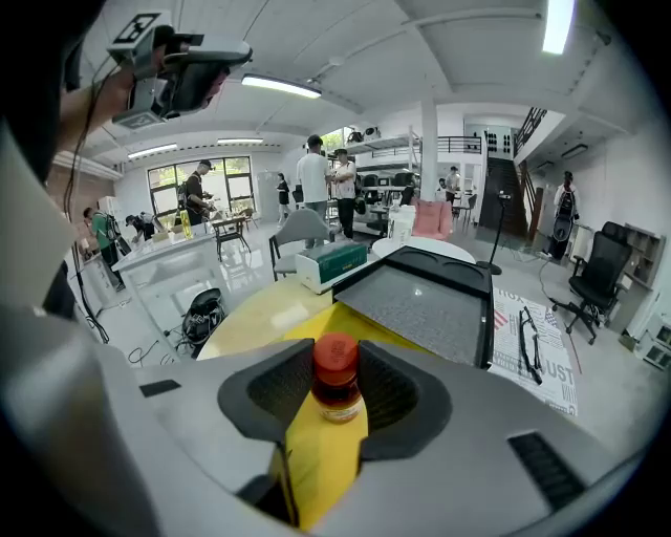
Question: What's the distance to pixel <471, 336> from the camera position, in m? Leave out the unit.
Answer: 0.154

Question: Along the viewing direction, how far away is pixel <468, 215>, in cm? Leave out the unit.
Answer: 363.7

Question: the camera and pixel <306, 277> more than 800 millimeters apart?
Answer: No.

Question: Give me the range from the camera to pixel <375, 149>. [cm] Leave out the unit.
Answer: 289.1

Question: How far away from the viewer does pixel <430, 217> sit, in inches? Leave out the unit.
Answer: 84.5

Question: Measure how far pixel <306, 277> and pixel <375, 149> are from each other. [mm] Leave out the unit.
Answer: 3635

